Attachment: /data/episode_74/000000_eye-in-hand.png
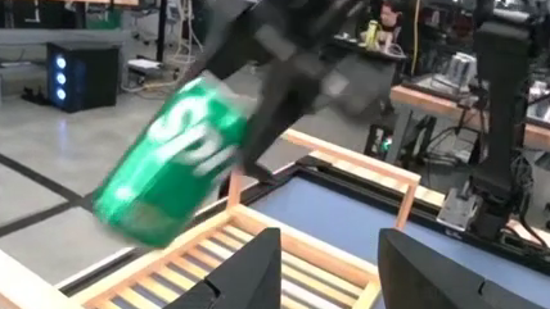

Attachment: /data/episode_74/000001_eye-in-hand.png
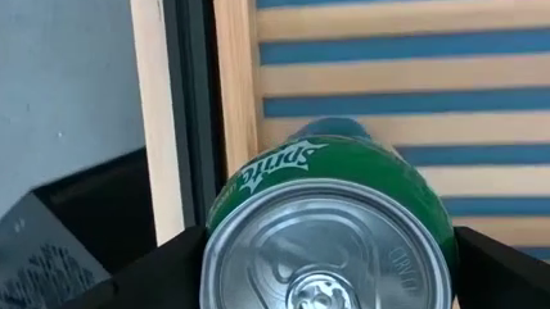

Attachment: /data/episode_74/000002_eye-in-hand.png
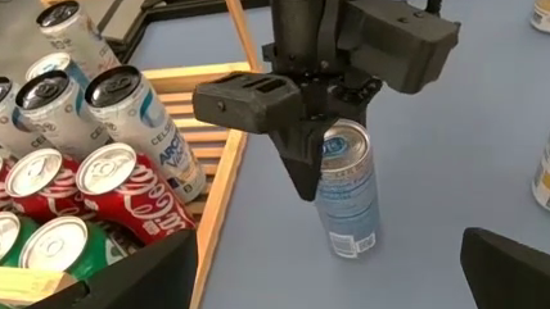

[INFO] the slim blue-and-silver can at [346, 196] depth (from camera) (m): 0.303
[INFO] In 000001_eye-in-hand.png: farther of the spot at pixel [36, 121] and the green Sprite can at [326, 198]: spot at pixel [36, 121]
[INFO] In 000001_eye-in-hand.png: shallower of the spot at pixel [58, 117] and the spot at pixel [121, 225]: spot at pixel [121, 225]
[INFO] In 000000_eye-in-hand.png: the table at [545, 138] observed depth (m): 1.809
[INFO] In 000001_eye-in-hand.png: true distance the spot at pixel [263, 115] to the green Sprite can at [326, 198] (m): 0.126
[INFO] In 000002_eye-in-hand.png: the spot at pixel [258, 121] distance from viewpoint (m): 0.205
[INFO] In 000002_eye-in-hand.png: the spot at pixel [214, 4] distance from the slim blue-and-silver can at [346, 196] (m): 0.546
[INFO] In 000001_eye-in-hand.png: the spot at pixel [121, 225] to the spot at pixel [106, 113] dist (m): 0.578
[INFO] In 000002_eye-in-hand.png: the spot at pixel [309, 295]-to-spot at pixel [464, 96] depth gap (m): 0.116
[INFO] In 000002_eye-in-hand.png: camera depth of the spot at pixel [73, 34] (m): 0.477
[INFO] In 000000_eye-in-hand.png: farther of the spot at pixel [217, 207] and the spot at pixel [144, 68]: spot at pixel [144, 68]
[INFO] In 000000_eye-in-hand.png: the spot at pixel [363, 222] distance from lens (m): 0.708
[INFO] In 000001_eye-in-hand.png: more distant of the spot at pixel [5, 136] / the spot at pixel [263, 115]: spot at pixel [5, 136]
